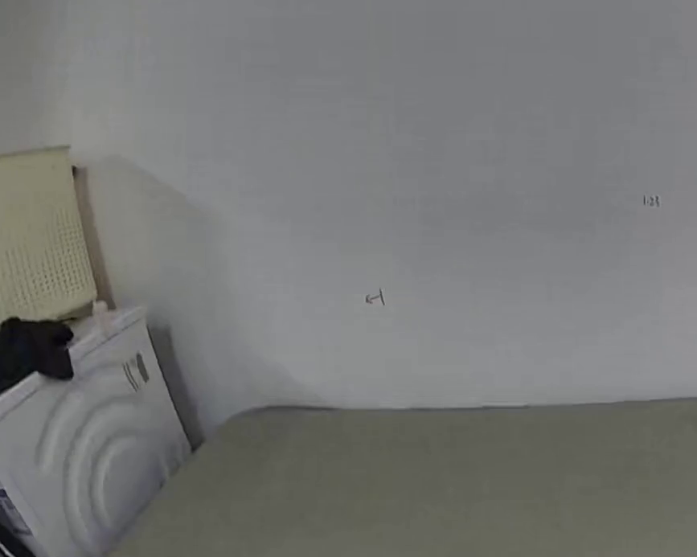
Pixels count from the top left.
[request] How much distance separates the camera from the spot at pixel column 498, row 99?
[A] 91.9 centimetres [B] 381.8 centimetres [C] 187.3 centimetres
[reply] A
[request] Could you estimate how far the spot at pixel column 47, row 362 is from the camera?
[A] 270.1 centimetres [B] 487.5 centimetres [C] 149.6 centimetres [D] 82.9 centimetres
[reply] D
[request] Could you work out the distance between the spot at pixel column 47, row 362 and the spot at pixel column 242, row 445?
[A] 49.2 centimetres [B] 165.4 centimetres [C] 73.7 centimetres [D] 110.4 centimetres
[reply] A
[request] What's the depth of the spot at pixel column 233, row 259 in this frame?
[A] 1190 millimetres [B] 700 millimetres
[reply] A
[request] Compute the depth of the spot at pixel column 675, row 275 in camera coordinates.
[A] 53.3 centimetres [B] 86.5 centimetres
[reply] B
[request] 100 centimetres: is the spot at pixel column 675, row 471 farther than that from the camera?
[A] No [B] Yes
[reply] A
